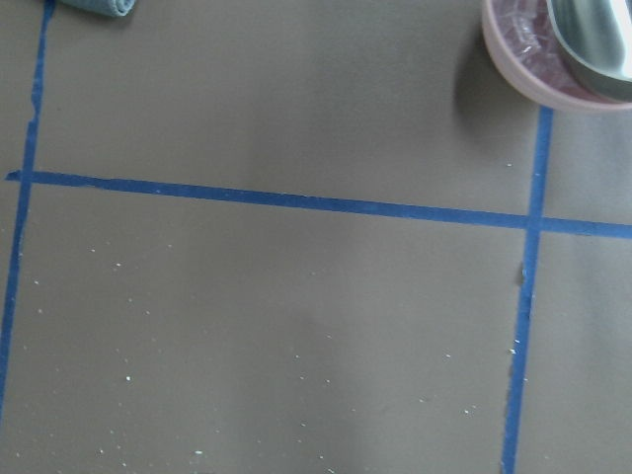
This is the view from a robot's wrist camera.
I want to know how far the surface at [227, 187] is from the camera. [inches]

14.1

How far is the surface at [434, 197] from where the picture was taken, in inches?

13.5

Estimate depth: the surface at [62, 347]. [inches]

14.5

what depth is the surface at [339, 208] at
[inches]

13.8

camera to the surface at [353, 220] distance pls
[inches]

13.7

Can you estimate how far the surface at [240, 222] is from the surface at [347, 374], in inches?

5.6

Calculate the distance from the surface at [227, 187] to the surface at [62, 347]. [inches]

7.3

